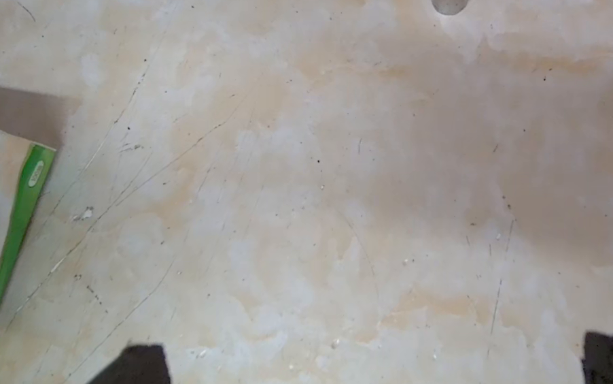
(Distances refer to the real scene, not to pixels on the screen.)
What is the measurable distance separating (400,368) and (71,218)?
0.724 ft

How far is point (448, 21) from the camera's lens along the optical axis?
0.913 ft

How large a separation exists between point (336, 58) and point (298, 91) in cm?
3.2

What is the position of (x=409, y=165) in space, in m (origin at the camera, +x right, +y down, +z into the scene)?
(0.064, -0.016, 0.271)

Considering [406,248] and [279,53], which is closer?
[406,248]

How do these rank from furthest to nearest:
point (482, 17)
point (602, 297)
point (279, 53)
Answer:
point (279, 53)
point (482, 17)
point (602, 297)

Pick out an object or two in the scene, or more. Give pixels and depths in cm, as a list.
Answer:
- mottled beige floor [352,176]: 27.9 cm

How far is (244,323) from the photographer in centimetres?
28.1

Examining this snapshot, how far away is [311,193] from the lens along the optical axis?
28.4cm

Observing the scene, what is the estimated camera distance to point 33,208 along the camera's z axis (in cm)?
32.2

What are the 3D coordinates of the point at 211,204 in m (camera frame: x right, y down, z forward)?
(-0.056, 0.005, 0.298)

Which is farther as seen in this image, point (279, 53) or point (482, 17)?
point (279, 53)

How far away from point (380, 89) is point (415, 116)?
2.8 centimetres

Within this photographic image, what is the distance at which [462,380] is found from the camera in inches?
9.76

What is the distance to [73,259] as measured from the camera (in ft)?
1.032

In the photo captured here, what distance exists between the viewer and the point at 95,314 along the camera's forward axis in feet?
1.001

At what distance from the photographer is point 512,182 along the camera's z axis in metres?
0.255

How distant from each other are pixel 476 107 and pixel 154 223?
210mm
